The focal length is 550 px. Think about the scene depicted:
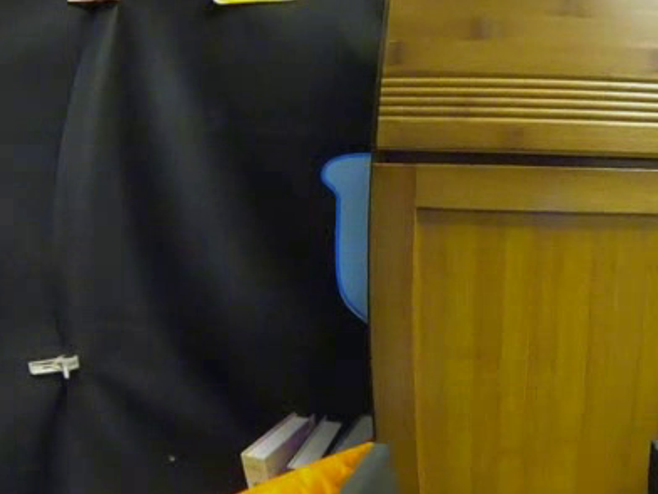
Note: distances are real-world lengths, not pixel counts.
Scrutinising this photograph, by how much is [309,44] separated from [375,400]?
2.223 feet

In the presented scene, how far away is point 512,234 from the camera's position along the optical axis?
0.348 metres

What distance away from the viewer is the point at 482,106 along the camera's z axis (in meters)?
0.342

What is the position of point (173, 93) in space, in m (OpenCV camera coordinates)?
(-0.294, -0.291, 0.904)

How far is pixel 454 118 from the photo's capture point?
0.348 meters

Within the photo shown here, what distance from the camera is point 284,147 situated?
86.0 cm

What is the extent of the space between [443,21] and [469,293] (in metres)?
0.223

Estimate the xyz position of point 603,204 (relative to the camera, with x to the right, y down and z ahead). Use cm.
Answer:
(18.0, -3.1, 32.0)

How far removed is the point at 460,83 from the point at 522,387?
251 mm

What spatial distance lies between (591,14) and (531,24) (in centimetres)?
4.6

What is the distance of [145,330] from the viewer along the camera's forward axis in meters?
0.954

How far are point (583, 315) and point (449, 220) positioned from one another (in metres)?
0.120

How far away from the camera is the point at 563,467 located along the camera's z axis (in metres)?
0.355

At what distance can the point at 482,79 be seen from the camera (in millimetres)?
341

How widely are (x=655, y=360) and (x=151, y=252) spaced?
2.717 feet

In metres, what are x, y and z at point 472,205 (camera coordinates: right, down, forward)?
(0.096, -0.031, 0.351)

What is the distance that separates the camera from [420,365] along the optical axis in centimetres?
38.1

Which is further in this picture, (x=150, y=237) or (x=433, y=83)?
(x=150, y=237)

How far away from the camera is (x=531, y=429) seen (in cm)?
36.0

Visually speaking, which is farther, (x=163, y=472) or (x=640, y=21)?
(x=163, y=472)
